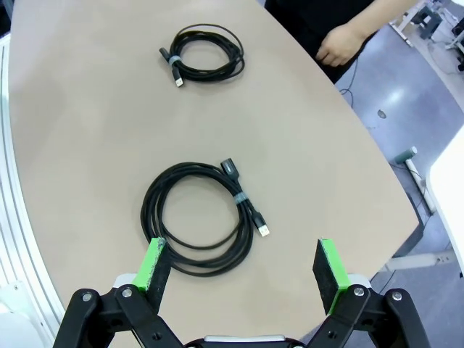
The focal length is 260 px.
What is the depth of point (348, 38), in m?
0.484
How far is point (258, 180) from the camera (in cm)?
39.2
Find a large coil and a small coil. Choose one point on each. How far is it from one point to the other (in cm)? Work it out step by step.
Large coil: pixel (199, 228), depth ≈ 35.5 cm
Small coil: pixel (204, 54), depth ≈ 45.4 cm
Offset across the image ≈ 30.3 cm
Depth offset = 45.4 - 35.5 = 9.9 cm
Distance = sqrt(offset across the image^2 + depth offset^2) = sqrt(30.3^2 + 9.9^2) = 31.9 cm
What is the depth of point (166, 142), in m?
0.386
